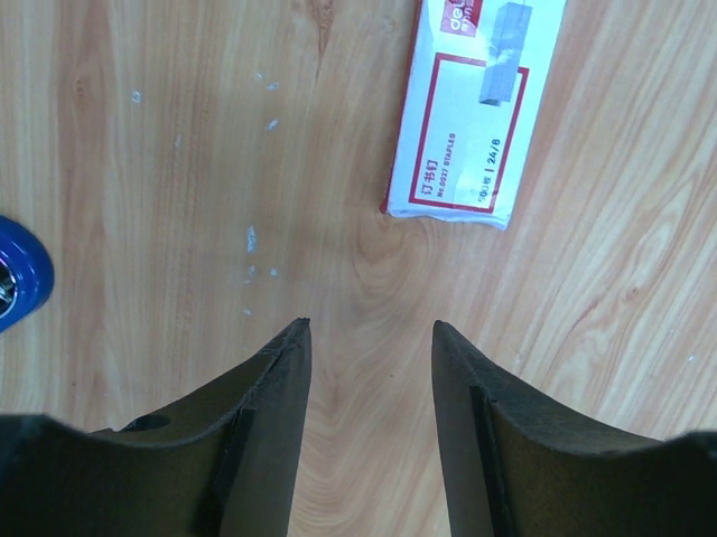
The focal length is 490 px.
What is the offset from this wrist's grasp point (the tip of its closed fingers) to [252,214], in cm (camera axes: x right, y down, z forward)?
(-3.8, -3.7, 1.0)

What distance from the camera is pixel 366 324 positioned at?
0.17m

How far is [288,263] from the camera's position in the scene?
0.543 ft

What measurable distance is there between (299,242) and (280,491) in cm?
8.5

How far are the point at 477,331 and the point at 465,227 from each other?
0.134 feet

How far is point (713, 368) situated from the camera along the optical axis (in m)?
0.19

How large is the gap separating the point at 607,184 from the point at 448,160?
58 mm

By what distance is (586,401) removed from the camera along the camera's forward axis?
19.0cm

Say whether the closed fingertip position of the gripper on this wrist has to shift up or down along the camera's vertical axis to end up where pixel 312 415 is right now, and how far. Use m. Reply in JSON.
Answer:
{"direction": "down", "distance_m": 0.039}

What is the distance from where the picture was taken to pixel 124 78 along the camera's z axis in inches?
5.63

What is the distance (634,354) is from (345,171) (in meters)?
0.13

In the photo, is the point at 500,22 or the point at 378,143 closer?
the point at 500,22

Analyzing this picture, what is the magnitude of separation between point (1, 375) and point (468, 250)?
0.575ft

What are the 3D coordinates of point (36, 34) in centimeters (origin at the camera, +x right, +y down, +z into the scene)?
(-9.0, -6.6, 13.8)

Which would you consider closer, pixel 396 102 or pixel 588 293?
pixel 396 102

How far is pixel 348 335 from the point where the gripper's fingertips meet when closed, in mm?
29

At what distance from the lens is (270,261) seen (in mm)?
165

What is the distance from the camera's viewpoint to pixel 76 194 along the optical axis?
155 mm

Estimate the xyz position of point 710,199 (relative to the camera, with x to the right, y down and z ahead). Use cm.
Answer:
(12.0, -2.4, 16.0)

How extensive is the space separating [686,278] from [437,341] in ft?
0.34

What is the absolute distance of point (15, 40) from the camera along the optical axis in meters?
0.14

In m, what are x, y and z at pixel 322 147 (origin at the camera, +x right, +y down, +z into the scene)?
(-0.011, -0.038, 0.151)

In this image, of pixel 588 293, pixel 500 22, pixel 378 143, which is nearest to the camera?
pixel 500 22

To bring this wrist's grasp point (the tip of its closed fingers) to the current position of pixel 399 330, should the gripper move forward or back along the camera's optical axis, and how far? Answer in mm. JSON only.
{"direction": "forward", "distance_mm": 27}

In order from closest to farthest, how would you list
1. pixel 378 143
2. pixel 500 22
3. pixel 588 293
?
pixel 500 22
pixel 378 143
pixel 588 293

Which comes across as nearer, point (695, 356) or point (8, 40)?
point (8, 40)

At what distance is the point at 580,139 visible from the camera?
0.497 ft
